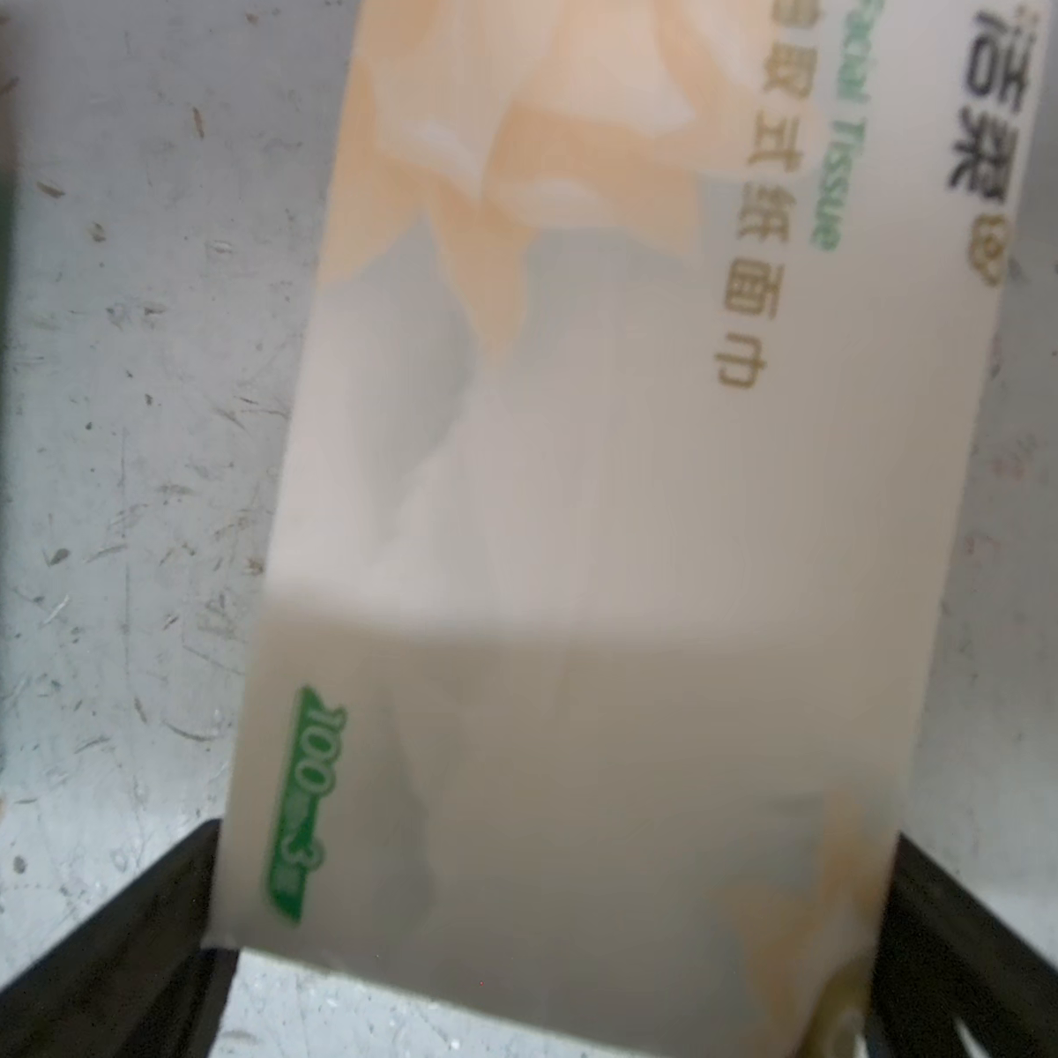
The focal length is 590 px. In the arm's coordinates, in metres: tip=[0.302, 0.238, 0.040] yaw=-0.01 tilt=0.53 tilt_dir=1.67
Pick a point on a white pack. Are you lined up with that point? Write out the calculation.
White pack: pixel (627, 459)
Going straight down, the gripper lands at: (534, 780)
Offset right in the image ~ 0.014 m
Offset up in the image ~ 0.056 m
Image right, in the arm's axes = (cos(yaw), sin(yaw)) = (cos(-0.01), sin(-0.01)) = (1.000, -0.010)
Image up, in the arm's axes = (-sin(yaw), cos(yaw)) = (0.010, 1.000)
Move = offset right * image right + offset up * image up = 0.014 * (1.000, -0.010) + 0.056 * (0.010, 1.000) = (0.015, 0.056) m
Goal = tip + move = (0.302, 0.238) + (0.015, 0.056) = (0.317, 0.294) m
Length of the move = sqrt(0.015**2 + 0.056**2) = 0.058 m
Lined up (within 0.02 m)? 0.058 >= 0.02, so no
